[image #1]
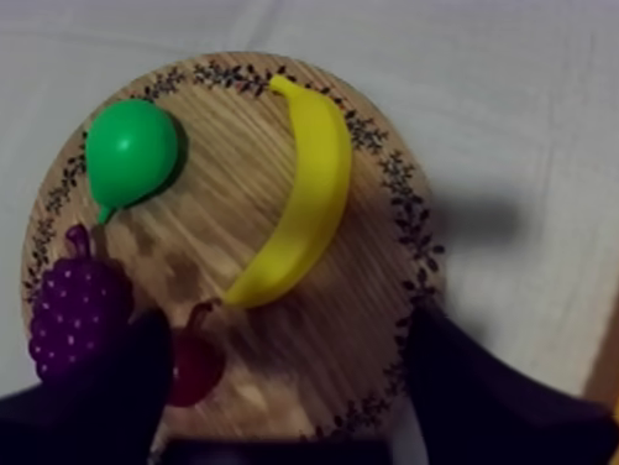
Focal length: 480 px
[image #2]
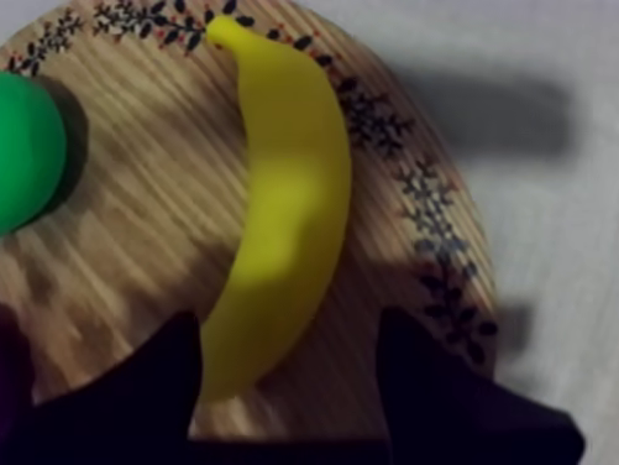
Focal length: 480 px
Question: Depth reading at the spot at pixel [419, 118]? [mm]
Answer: 164

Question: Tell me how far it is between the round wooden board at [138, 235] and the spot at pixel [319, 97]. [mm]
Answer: 96

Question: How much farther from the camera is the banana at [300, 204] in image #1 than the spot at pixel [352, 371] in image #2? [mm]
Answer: 90

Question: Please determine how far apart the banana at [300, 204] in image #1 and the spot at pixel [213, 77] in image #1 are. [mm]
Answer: 126

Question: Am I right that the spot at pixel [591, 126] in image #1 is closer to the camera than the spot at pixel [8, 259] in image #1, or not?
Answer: Yes

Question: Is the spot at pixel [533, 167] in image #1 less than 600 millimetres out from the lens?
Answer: Yes

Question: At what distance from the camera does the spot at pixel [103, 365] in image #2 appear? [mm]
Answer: 194

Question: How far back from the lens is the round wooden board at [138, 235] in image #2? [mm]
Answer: 190

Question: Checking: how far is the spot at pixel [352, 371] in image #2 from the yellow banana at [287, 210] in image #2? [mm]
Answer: 71

